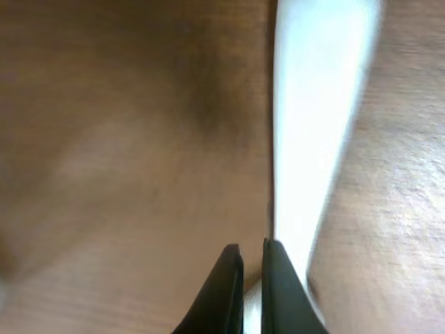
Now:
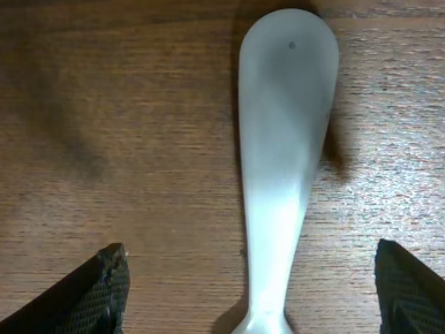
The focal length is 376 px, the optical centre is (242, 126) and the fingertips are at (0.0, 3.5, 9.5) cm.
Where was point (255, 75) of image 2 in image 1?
[292, 23]
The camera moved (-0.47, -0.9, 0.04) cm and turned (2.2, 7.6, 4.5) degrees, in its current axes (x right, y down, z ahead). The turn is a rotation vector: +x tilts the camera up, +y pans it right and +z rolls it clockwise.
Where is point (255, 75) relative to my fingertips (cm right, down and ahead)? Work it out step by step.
In image 1: (292, 23)
Lens distortion: small
Without the rotation = (292, 23) rotated by (-2.2, -7.6, -4.5) degrees = (234, 37)
Shift in y = 37 - 75 = -38 px
Pixels from centre = 37 - 126 = -89 px
Depth = (focal length × move down - pixels from centre × move ahead) / shift = (376 × (-0.9) - (-89) × 0.04) / (-38) = (-338.4 - (-3.56)) / (-38) = -334.84 / (-38) = 8.8 cm
Right of the camera = (x - centre x) × depth / focal length = (255 - 242) × 8.8 / 376 = 0.3 cm
Down from the camera = (y - centre y) × depth / focal length = (75 - 126) × 8.8 / 376 = -1.2 cm
From the fingertips = (right, down, depth) - fingertips = (0.3, -1.2, 8.8) - (0.0, 3.5, 9.5) = (0.3, -4.7, -0.7) cm
If I closed now, would that point be between the fingertips? no
